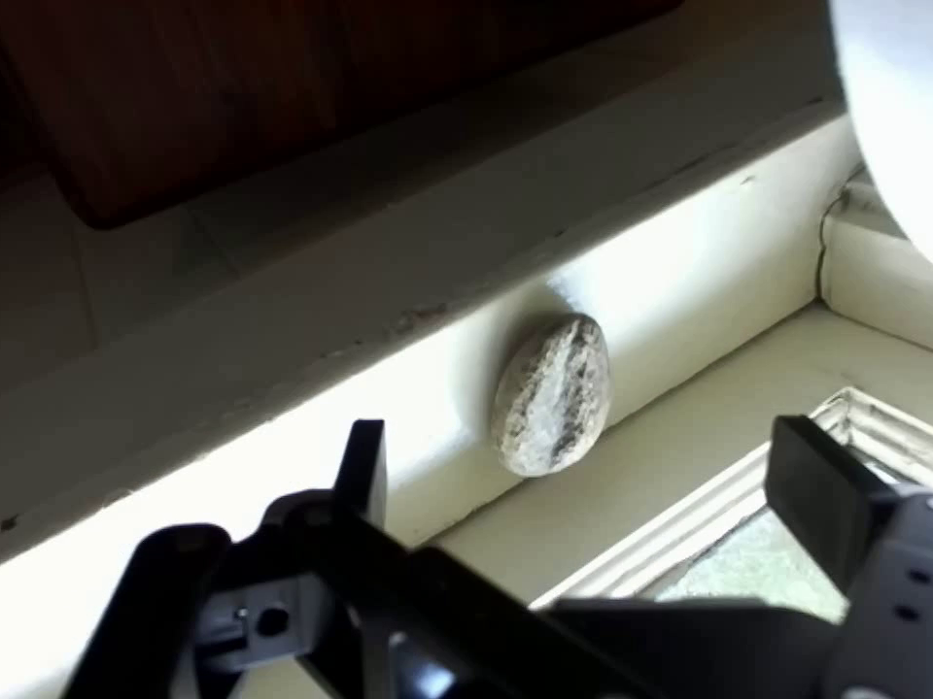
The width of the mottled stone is 1.5 inches.
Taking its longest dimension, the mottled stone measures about 2.2 inches.
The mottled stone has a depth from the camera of 8.9 inches.
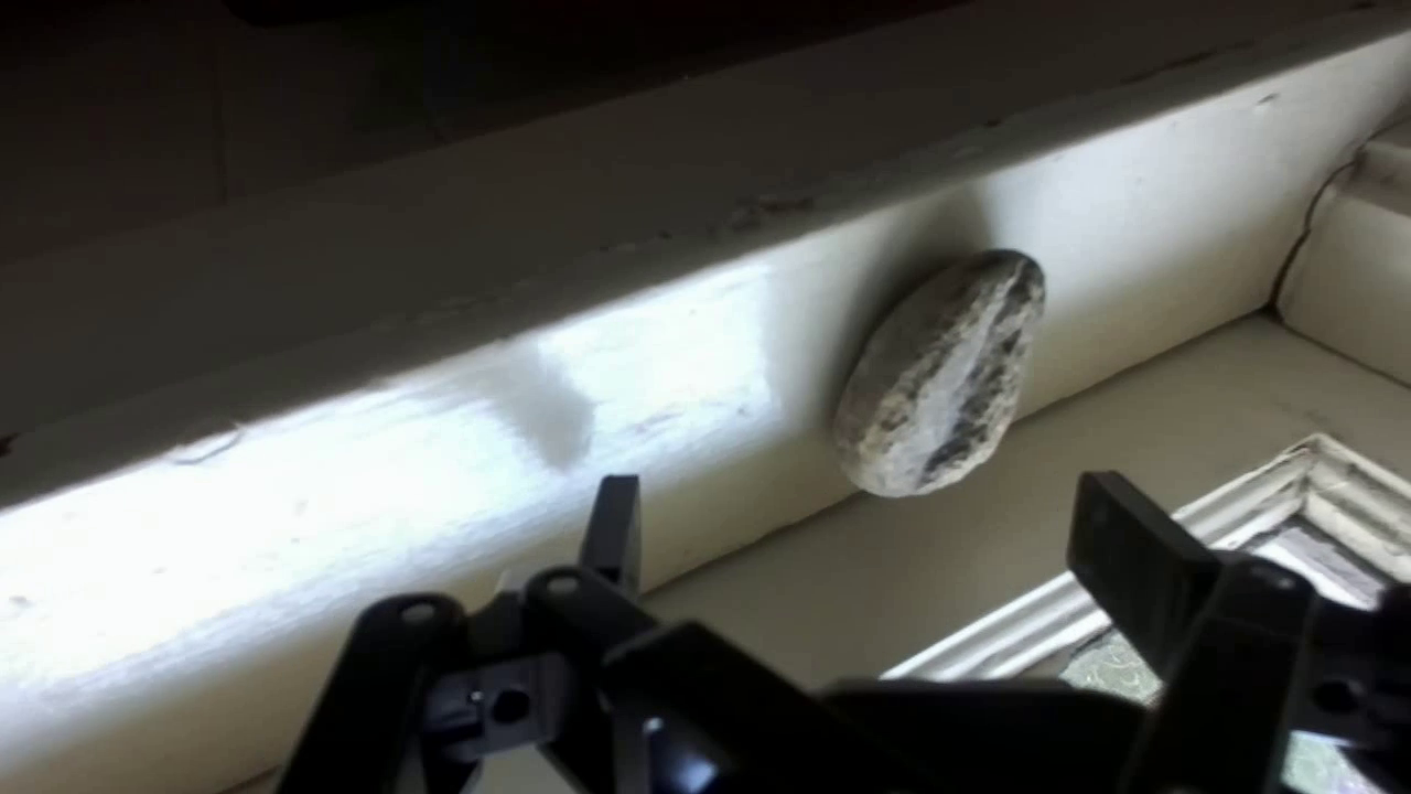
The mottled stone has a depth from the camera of 6.3 inches.
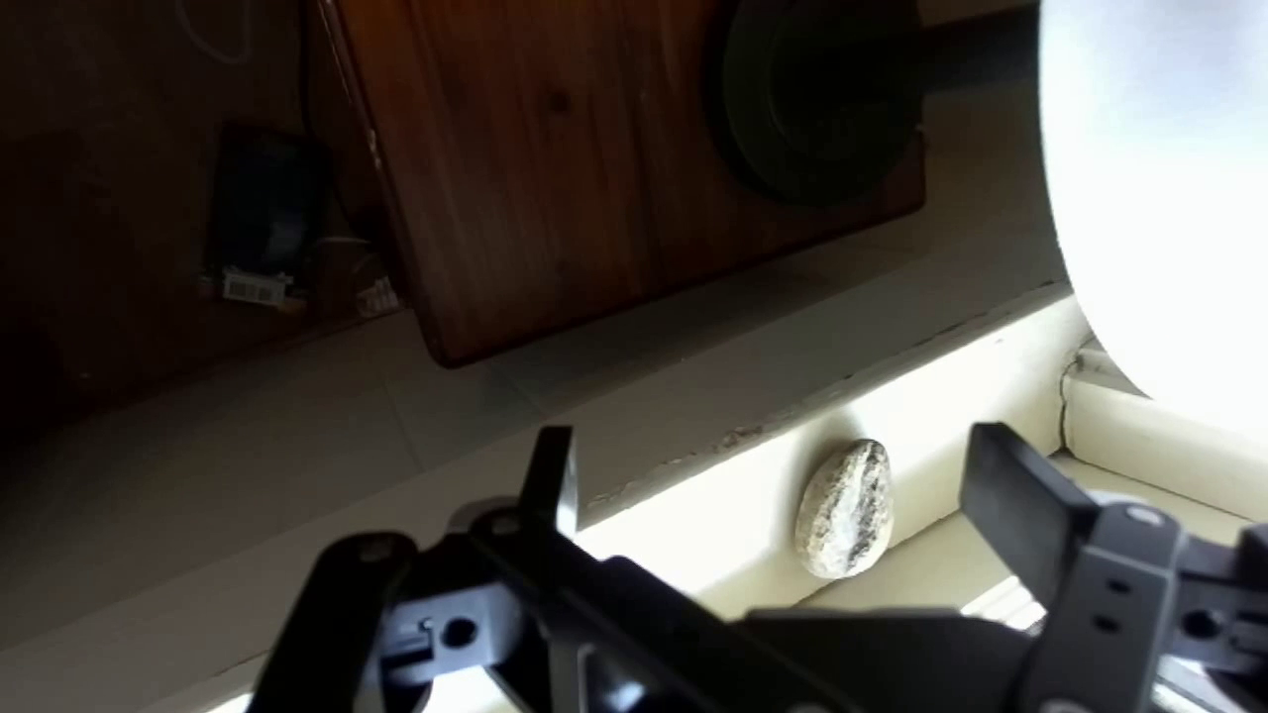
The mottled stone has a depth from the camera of 11.1 inches.
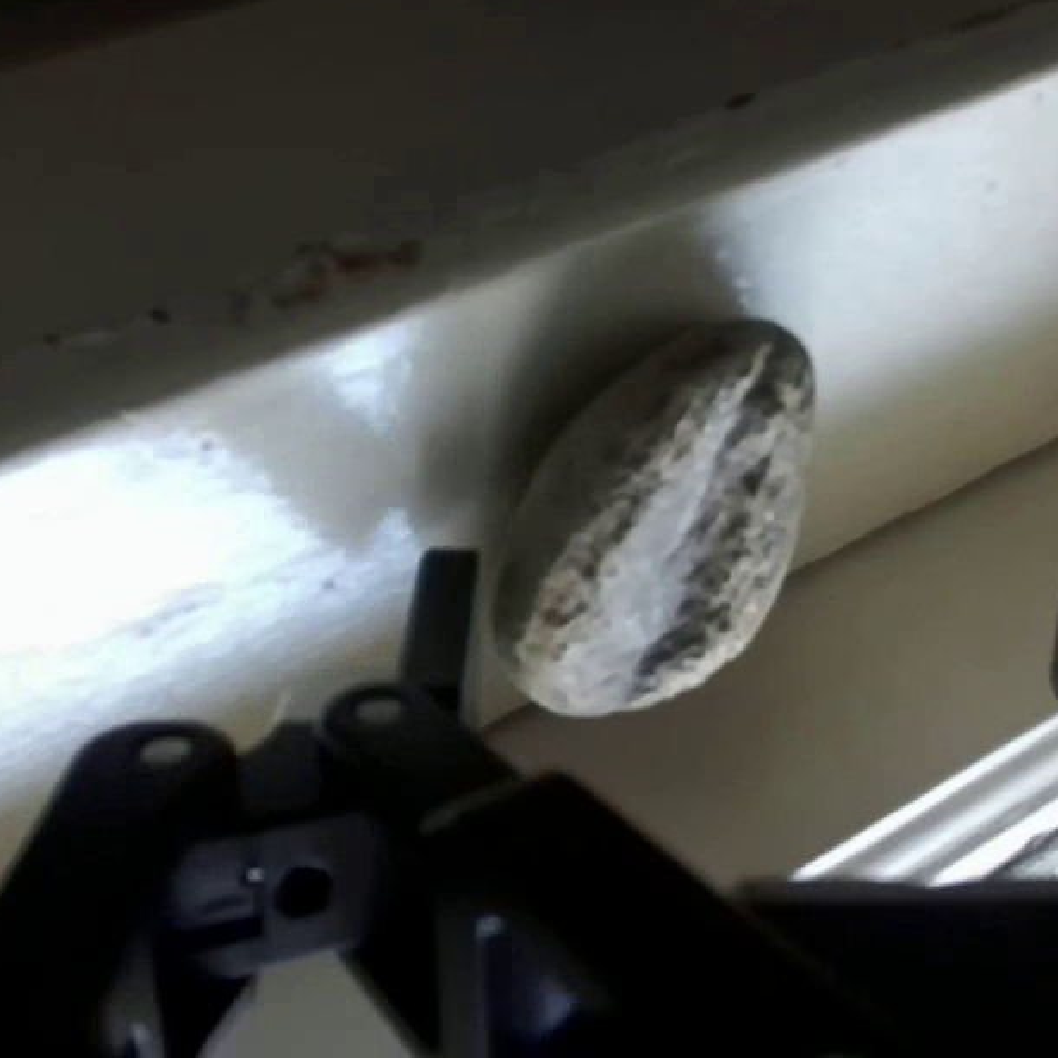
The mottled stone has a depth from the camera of 5.8 inches.
